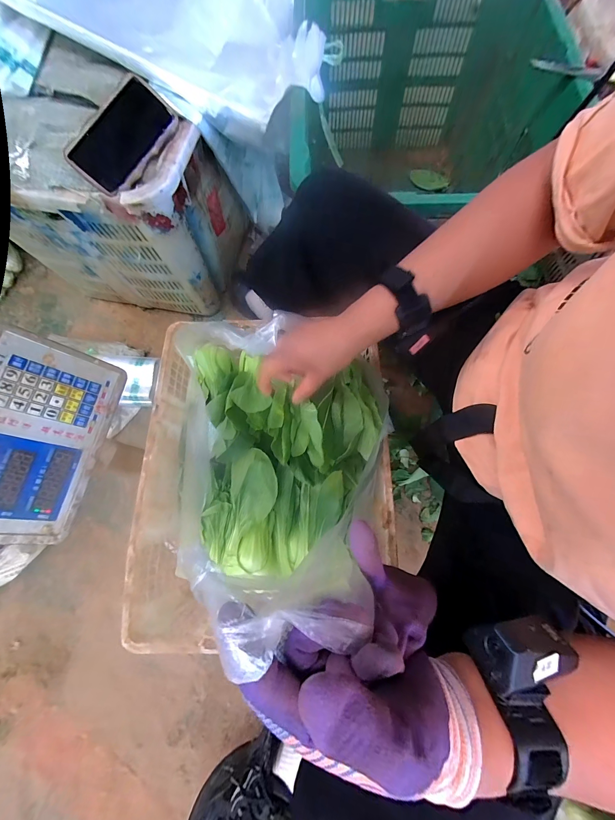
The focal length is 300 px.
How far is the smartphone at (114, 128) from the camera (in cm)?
45.1
